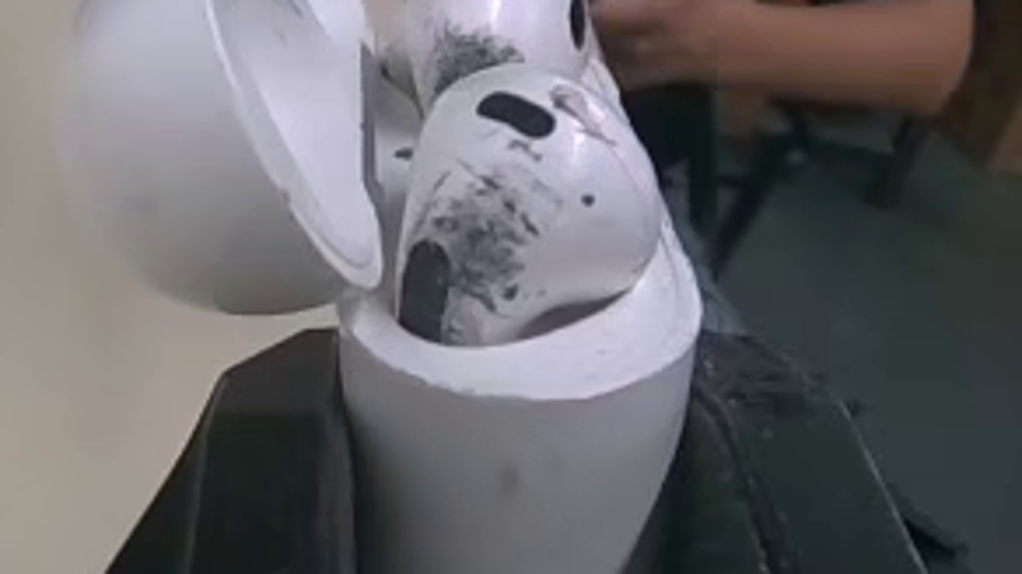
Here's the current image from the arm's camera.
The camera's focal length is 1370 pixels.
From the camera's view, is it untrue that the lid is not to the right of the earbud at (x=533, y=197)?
no

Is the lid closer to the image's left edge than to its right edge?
yes

